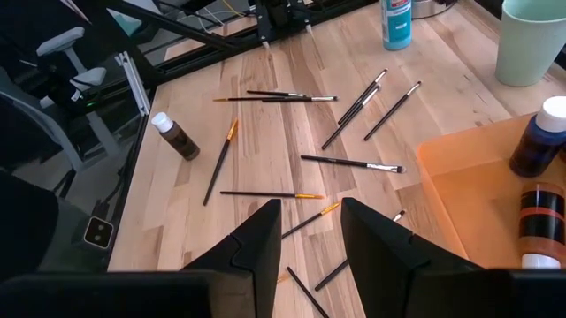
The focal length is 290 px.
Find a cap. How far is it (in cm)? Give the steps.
Location: (551, 116)
Opposite edges: (550, 98), (550, 132)
Apparent span = 132 - 98 = 34 px
True span ≈ 3.2 cm
Depth = focal length × true span / apparent span = 290 × 3.2 / 34 = 27.3 cm
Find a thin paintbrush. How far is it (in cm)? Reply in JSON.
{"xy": [234, 124], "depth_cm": 54.0}
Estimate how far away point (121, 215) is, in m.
0.50
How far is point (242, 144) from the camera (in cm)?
50.9
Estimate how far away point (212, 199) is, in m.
0.46
